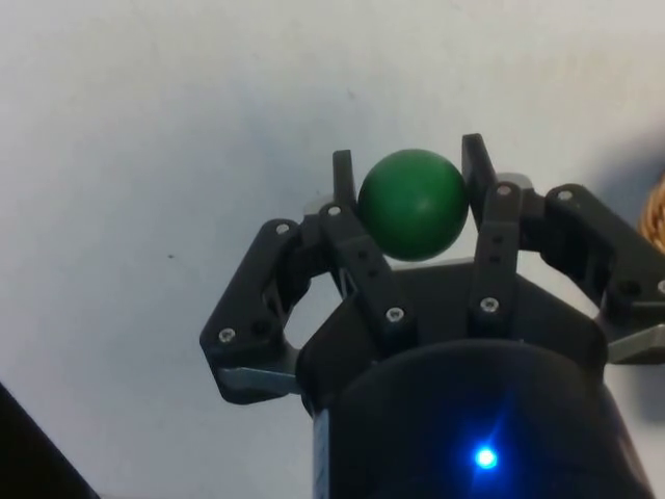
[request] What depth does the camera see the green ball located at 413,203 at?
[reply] About 20.1 cm.
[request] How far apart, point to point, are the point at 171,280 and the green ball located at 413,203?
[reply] About 28.4 cm.
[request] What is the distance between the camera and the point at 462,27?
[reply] About 34.6 cm.
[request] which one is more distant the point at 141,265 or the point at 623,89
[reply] The point at 141,265.
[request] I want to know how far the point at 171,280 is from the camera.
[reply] About 44.6 cm.
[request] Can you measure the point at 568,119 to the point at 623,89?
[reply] About 3.3 cm.
